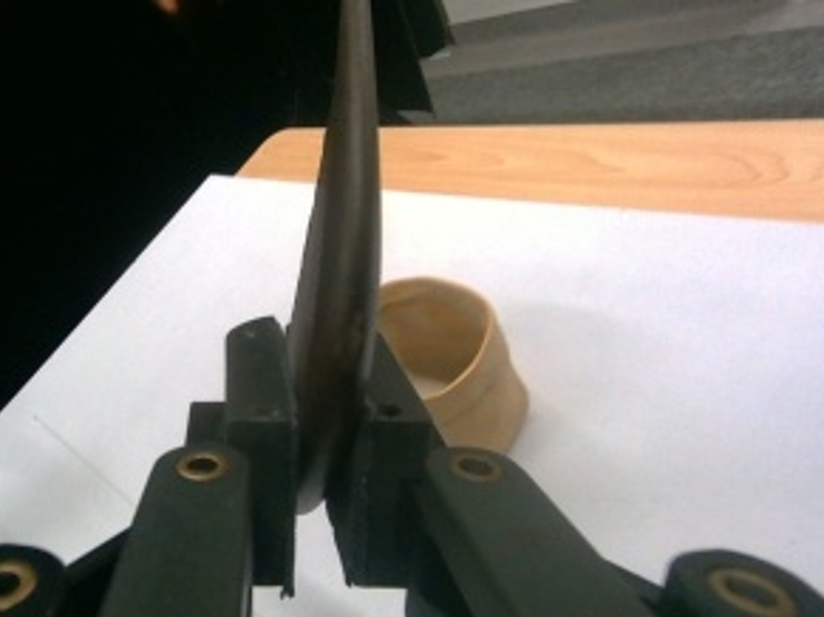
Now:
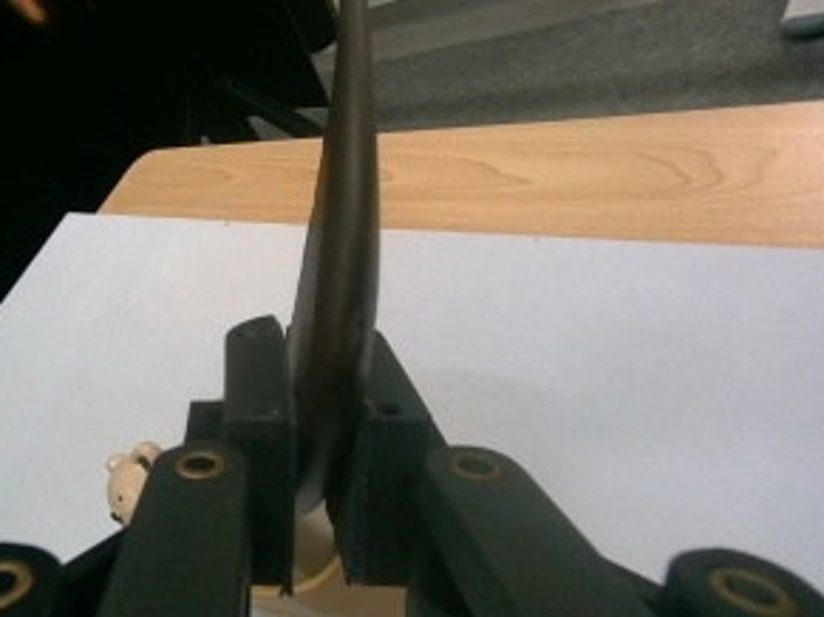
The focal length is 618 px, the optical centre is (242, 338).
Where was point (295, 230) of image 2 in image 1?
[416, 197]
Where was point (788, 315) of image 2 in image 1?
[816, 272]
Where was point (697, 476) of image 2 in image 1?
[724, 378]
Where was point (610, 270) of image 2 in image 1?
[679, 236]
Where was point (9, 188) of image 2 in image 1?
[130, 159]
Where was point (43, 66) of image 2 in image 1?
[172, 52]
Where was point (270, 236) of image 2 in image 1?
[394, 200]
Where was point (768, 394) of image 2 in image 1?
[789, 325]
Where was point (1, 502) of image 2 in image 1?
[155, 388]
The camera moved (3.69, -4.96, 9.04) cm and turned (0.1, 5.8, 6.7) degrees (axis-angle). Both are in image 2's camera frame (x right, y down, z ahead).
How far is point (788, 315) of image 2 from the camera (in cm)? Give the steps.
Match in image 1: (816, 272)
Lens distortion: small
Without the rotation = (816, 272) rotated by (-0.1, -5.8, -6.7) degrees = (699, 221)
Shift in y = 221 - 315 = -94 px
Pixels from centre = 221 - 338 = -117 px
Depth = (focal length * move down - pixels from centre * move ahead) / shift = (618 * (-4.96) - (-117) * 9.04) / (-94) = (-3065.28 - (-1057.68)) / (-94) = -2007.6 / (-94) = 21.4 cm
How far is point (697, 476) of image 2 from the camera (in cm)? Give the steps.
Match in image 1: (724, 378)
Lens distortion: small
Without the rotation = (724, 378) rotated by (-0.1, -5.8, -6.7) degrees = (632, 327)
Shift in y = 327 - 476 = -149 px
Pixels from centre = 327 - 338 = -11 px
Depth = (focal length * move down - pixels from centre * move ahead) / shift = (618 * (-4.96) - (-11) * 9.04) / (-149) = (-3065.28 - (-99.44)) / (-149) = -2965.84 / (-149) = 19.9 cm
